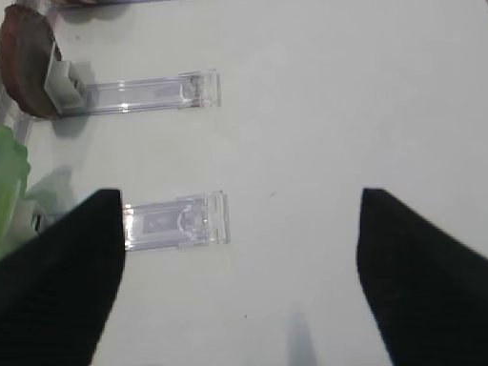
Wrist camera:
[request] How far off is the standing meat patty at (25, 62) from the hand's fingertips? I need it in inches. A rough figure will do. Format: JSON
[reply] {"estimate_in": 11}
